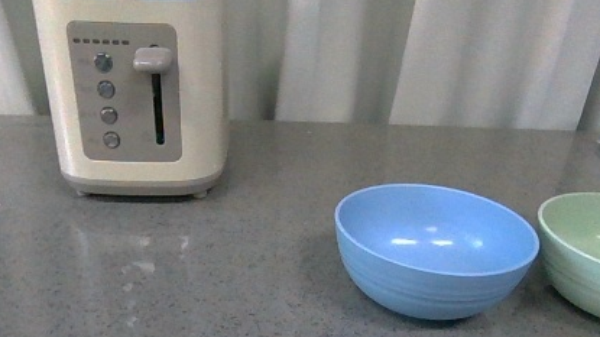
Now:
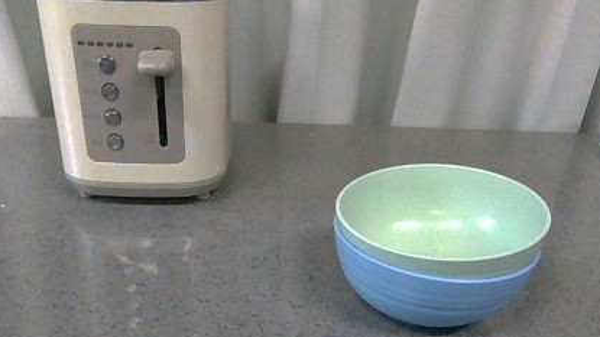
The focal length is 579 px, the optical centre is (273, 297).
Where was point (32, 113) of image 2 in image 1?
[28, 111]
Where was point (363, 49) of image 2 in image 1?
[361, 47]
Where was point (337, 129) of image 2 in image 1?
[335, 127]
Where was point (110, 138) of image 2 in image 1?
[106, 136]
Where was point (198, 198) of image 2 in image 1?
[195, 197]
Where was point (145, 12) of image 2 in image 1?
[141, 9]
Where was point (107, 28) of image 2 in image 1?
[103, 25]
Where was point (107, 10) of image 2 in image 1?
[103, 8]
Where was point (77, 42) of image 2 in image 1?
[73, 40]
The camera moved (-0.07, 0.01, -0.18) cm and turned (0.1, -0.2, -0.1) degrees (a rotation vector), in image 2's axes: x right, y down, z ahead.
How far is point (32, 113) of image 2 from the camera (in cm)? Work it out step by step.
Same point in image 1: (28, 111)
Lens distortion: small
Without the rotation = (28, 111) rotated by (-0.1, 0.2, 0.1) degrees = (31, 112)
Parallax in x = 31 - 32 = -1 px, too small to triangulate
Estimated depth ≈ 74.1 cm
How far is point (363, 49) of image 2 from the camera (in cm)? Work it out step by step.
Same point in image 1: (361, 47)
Lens distortion: small
Without the rotation = (361, 47) rotated by (-0.1, 0.2, 0.1) degrees = (363, 48)
Parallax in y = 48 - 49 = -1 px, too small to triangulate
Estimated depth ≈ 71.8 cm
